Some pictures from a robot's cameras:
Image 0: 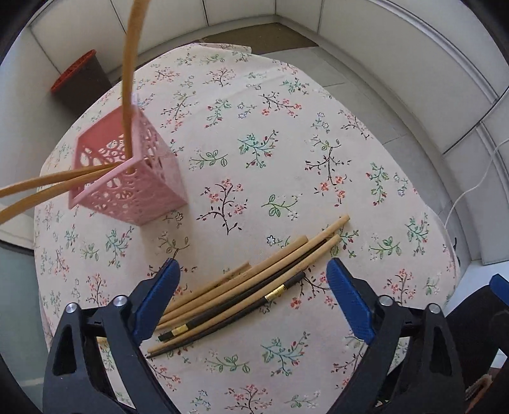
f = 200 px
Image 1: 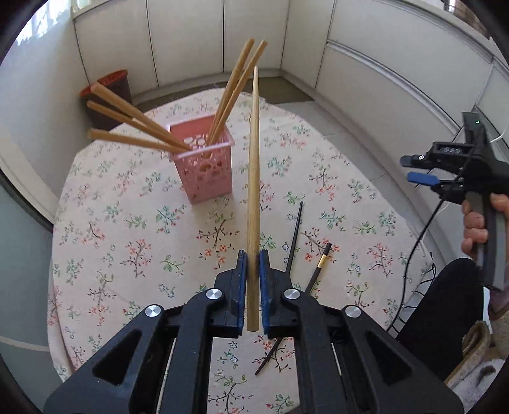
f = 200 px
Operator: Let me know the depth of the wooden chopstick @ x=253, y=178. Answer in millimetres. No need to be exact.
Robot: Roughly 144 mm.
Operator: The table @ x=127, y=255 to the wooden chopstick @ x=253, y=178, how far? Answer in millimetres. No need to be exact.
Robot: Roughly 223 mm.
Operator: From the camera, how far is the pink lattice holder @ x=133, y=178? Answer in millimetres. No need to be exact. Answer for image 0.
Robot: Roughly 121 mm.
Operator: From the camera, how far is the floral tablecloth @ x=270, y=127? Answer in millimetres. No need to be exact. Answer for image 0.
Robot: Roughly 222 mm.
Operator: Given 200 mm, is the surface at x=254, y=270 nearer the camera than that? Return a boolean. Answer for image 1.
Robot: True
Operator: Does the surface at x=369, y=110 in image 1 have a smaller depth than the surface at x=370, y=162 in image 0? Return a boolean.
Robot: False
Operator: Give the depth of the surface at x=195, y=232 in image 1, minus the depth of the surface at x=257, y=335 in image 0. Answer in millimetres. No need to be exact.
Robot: 105 mm.
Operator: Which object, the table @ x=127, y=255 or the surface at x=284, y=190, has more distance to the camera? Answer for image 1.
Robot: The surface at x=284, y=190.
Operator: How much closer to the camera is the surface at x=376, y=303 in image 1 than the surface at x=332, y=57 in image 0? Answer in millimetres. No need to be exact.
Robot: 447 mm.
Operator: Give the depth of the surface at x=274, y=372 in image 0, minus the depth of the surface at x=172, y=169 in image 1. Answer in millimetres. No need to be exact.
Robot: -177 mm.
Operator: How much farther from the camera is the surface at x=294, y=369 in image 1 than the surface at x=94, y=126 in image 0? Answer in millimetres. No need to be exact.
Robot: 52 mm.
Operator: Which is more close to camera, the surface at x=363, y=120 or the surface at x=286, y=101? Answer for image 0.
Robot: The surface at x=286, y=101.
